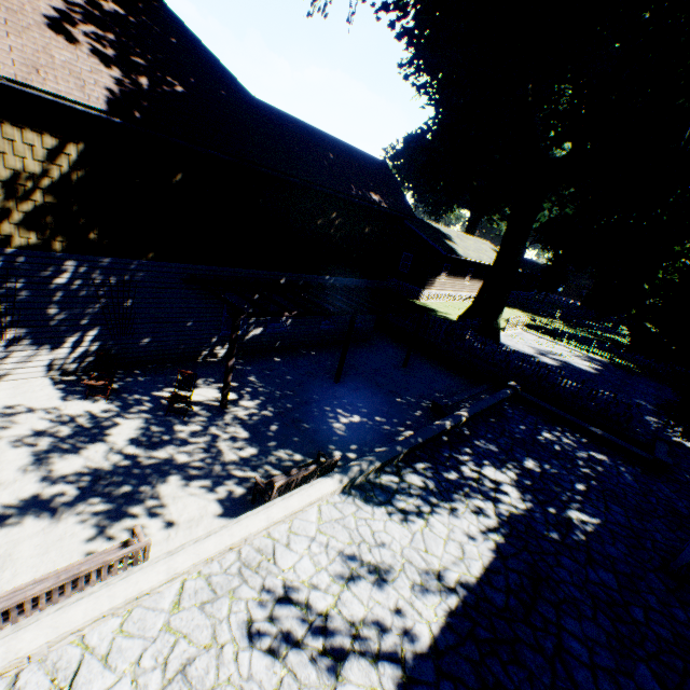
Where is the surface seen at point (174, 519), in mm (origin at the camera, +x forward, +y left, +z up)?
(6648, 3293, -3355)

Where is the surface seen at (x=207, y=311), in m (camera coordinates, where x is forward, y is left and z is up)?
(12.12, 4.83, 1.19)

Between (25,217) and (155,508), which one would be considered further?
(25,217)

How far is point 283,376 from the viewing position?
43.0ft

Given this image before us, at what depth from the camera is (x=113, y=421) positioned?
28.5ft

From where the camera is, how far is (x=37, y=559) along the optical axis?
545cm

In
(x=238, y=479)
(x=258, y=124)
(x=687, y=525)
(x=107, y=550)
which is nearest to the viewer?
(x=107, y=550)

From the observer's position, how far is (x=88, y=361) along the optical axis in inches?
401

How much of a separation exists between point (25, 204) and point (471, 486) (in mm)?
12297

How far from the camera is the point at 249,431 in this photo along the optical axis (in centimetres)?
962

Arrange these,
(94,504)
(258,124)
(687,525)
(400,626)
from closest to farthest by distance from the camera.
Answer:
1. (400,626)
2. (94,504)
3. (687,525)
4. (258,124)

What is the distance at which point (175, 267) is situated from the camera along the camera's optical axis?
10781mm

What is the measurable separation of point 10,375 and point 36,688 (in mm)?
8370

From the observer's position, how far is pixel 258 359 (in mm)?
13953

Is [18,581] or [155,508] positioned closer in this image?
[18,581]

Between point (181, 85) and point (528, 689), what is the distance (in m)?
15.4

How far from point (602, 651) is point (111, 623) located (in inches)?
274

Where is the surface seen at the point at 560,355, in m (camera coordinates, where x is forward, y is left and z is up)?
(24.02, -14.97, -0.71)

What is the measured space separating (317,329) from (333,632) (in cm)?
1269

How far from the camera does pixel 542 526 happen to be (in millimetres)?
7547

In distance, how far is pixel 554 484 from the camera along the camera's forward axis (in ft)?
30.1

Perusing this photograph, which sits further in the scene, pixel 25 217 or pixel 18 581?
pixel 25 217

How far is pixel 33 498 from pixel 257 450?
4.34 meters
